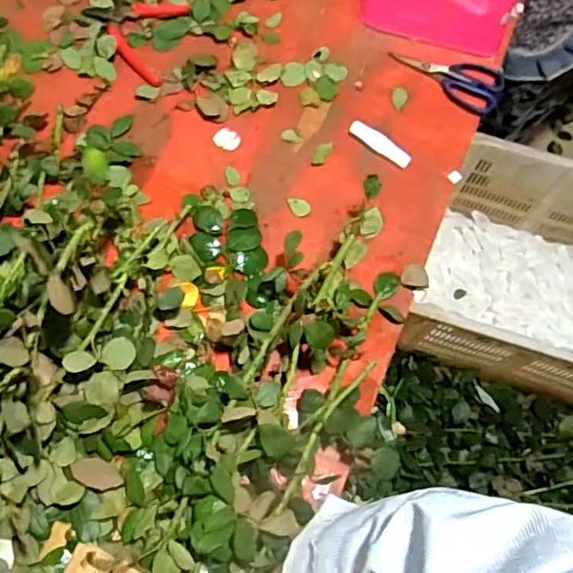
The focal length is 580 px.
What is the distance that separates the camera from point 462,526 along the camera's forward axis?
0.941 ft

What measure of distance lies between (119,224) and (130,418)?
0.254 m

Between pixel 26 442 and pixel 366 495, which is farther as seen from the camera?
pixel 366 495

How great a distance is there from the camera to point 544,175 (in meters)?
1.519

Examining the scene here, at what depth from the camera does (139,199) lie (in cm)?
75.6

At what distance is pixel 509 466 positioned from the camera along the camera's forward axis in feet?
4.636

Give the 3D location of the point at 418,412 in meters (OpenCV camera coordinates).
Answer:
(0.320, 0.321, 1.479)

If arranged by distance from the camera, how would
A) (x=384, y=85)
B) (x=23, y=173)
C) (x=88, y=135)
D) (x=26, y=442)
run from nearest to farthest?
(x=26, y=442) → (x=23, y=173) → (x=88, y=135) → (x=384, y=85)

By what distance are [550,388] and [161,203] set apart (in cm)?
111.5

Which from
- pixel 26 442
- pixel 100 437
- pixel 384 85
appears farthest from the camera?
pixel 384 85

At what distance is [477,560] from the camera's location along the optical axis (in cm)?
27.2

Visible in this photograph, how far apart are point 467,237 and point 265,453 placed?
1.216 meters

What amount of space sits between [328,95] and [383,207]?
0.191 m

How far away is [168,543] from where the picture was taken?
0.538 m

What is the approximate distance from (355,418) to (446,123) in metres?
0.449

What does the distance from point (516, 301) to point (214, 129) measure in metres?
1.073

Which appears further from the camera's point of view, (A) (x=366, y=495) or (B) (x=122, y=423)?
(A) (x=366, y=495)

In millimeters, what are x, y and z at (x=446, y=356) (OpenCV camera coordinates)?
(391, 181, 1494)

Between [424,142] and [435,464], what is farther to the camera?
[435,464]

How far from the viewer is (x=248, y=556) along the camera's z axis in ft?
1.697

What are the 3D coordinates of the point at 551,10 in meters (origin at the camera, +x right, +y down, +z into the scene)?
(0.503, -0.528, 1.223)

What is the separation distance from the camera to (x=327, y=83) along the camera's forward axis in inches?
33.91

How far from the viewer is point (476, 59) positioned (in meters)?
0.897
